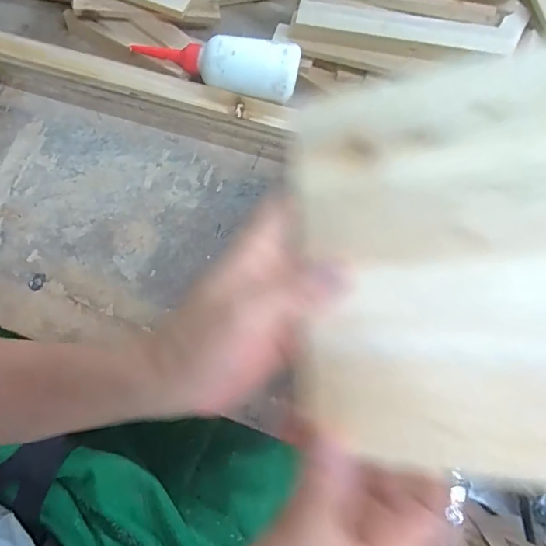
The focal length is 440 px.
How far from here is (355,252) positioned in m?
0.234

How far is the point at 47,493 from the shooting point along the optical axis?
36.9 centimetres

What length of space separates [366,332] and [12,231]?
1.113 ft

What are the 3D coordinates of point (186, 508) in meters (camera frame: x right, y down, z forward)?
(-0.084, 0.220, 0.435)

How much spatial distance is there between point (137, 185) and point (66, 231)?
8.0cm

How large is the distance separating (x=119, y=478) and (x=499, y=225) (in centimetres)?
36.0

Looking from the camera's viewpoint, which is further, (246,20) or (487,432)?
(246,20)

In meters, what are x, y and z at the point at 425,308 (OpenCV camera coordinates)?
(0.075, 0.016, 0.228)

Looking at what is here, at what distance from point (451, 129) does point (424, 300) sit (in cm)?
9.0

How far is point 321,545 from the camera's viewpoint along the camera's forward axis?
0.211 meters

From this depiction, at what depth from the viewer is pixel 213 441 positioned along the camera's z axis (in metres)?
0.474

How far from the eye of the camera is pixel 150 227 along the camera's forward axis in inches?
16.03

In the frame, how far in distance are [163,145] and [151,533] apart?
35.6cm

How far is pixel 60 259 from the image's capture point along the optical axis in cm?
38.6

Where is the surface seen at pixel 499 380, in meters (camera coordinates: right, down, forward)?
(0.103, 0.048, 0.217)

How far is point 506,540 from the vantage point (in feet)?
3.057

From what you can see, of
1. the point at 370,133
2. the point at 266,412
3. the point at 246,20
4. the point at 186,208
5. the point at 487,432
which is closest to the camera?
the point at 487,432

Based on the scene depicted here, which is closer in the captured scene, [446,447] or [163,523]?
[446,447]

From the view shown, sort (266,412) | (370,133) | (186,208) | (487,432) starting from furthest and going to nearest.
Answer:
(186,208) > (266,412) > (370,133) > (487,432)

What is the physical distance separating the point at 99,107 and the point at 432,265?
0.384m

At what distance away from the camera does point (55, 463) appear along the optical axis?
1.268ft

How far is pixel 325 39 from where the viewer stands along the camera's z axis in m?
0.442

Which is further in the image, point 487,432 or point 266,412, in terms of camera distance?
point 266,412
